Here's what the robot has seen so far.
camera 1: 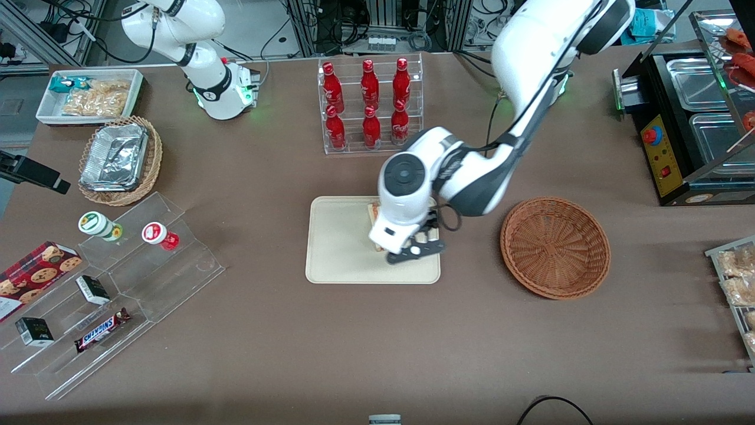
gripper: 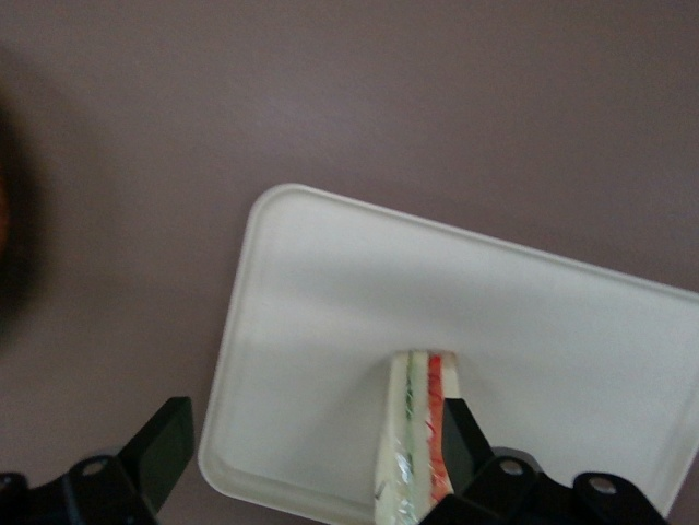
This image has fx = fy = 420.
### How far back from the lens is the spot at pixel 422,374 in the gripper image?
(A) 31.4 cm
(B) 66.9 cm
(A) 31.4 cm

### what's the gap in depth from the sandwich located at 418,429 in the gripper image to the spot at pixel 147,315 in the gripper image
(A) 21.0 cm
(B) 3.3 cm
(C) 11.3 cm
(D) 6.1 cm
(D) 6.1 cm

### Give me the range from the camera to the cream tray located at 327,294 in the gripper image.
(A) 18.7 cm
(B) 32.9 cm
(B) 32.9 cm

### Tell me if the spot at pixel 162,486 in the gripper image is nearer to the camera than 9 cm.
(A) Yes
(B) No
(B) No

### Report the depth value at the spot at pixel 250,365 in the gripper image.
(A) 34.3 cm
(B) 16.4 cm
(A) 34.3 cm

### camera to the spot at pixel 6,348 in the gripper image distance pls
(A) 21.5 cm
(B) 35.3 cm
(B) 35.3 cm

